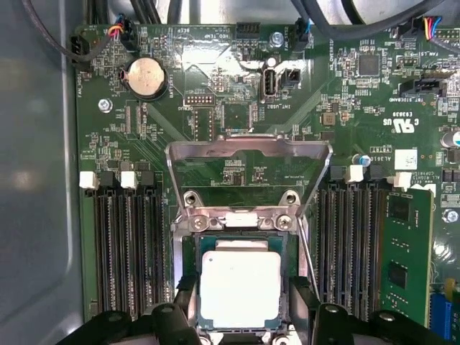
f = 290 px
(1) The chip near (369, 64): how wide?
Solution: ~0.4 inches
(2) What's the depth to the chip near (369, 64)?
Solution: ~6.2 inches
